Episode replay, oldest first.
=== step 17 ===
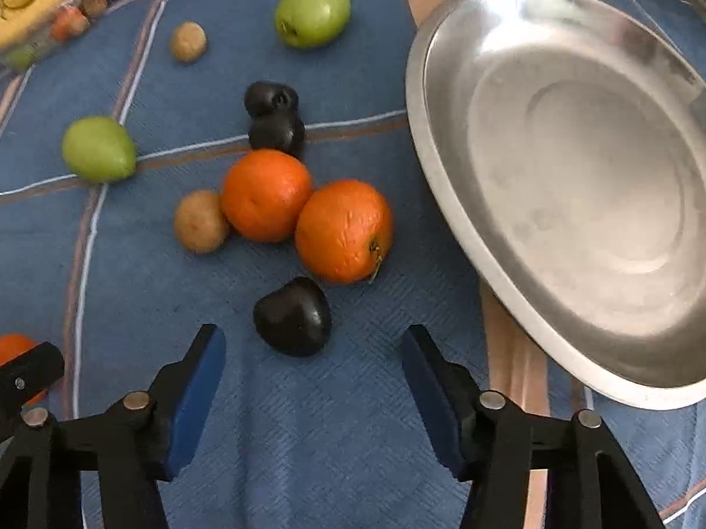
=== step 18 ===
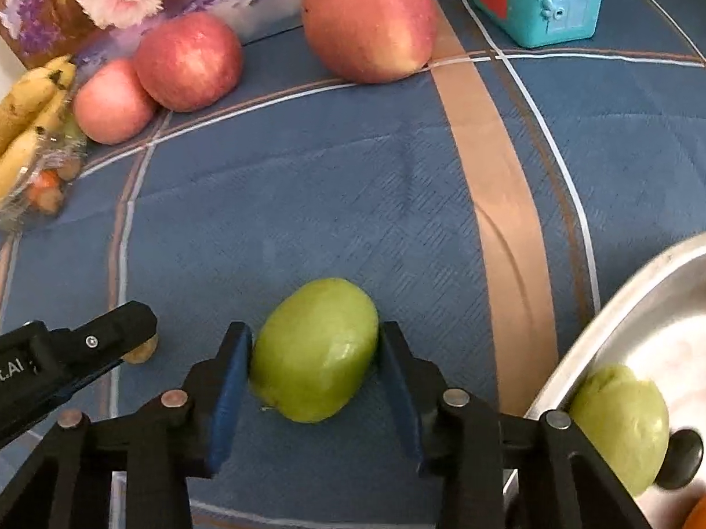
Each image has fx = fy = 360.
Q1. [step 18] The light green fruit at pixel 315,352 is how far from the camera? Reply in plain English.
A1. Around 99 millimeters.

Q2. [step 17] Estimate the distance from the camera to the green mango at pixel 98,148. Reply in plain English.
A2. 155 millimeters.

